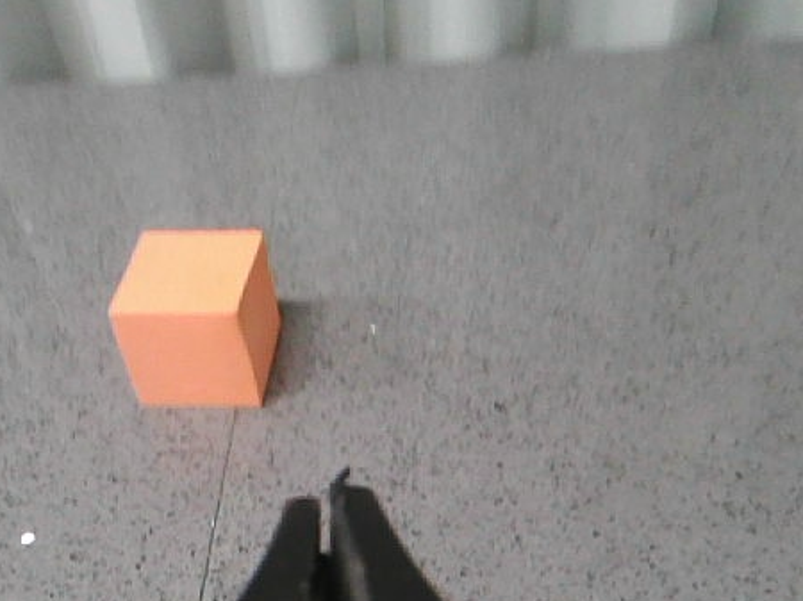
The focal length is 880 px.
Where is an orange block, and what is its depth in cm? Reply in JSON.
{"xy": [197, 320], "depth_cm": 38.2}
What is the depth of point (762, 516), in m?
0.349
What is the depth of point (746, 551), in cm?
33.9
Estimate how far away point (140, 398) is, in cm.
42.3
